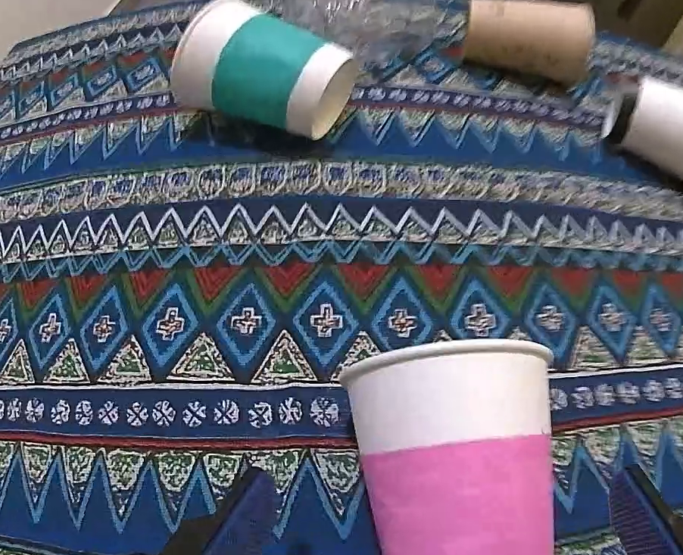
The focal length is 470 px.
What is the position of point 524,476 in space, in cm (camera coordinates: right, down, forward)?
(5.1, 5.7, 11.7)

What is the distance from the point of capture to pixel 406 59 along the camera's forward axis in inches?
12.77

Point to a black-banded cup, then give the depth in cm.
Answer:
[679, 132], 23.9 cm

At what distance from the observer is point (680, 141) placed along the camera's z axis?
24.1 cm

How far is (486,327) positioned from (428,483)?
107 millimetres

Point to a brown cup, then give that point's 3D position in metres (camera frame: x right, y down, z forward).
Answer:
[531,36], at (0.123, -0.177, 0.283)

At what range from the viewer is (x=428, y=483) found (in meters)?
0.119

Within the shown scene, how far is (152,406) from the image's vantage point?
0.190 meters

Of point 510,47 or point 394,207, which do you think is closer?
point 394,207

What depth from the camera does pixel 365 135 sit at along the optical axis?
0.276 meters

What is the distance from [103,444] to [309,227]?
0.469 ft

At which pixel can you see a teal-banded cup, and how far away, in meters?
(263, 67), 0.231 meters

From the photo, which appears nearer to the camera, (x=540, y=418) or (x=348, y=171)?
(x=540, y=418)

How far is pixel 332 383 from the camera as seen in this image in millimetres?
196

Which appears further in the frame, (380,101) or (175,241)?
(380,101)

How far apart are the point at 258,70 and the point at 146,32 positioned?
213mm

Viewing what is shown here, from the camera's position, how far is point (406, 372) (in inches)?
5.06

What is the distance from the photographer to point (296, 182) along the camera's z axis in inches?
10.01

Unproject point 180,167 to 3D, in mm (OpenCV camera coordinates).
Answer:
(-97, -66, 261)

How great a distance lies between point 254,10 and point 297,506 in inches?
10.17

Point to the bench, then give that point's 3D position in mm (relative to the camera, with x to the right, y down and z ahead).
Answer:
(64, 325), at (-143, 18, 209)
